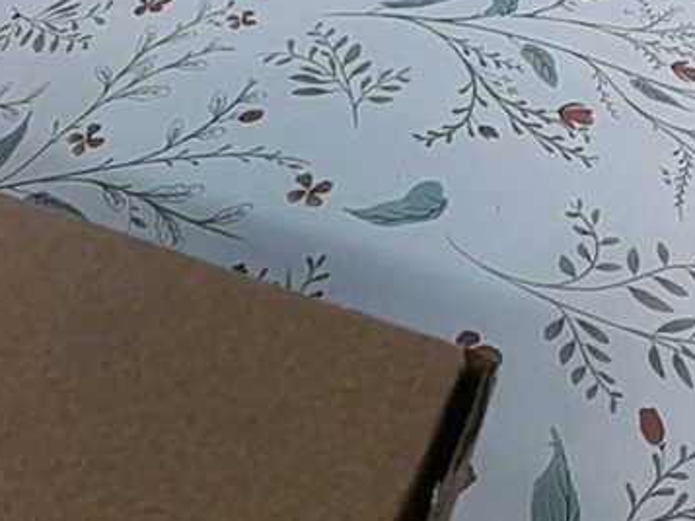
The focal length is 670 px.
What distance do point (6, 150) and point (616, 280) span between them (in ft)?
0.67

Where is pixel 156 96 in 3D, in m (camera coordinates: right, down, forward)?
(-0.066, -0.058, 0.221)

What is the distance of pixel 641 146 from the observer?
0.19 metres

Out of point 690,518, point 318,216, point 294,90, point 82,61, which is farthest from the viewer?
point 82,61

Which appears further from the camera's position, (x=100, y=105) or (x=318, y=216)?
(x=100, y=105)

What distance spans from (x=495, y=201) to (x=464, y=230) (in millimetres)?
14

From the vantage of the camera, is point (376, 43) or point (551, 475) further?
point (376, 43)

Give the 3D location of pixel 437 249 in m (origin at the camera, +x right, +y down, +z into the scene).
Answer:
(0.024, -0.003, 0.176)

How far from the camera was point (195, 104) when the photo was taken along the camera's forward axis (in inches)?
8.51

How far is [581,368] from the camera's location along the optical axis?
6.05 inches

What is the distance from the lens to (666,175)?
7.27 inches

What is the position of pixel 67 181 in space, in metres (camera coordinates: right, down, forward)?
(-0.091, -0.026, 0.202)

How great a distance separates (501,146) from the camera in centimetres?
19.5

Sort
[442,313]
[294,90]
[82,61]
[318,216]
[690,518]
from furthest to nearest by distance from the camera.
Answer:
[82,61] > [294,90] > [318,216] > [442,313] > [690,518]

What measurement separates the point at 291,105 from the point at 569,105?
3.55 inches

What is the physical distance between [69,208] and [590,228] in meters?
0.16

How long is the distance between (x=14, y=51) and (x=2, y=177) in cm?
7.7

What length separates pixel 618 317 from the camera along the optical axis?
0.16m

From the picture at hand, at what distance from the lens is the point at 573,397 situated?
5.90 inches

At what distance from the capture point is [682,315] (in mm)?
159

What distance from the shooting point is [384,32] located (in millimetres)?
230

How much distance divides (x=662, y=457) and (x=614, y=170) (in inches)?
3.45
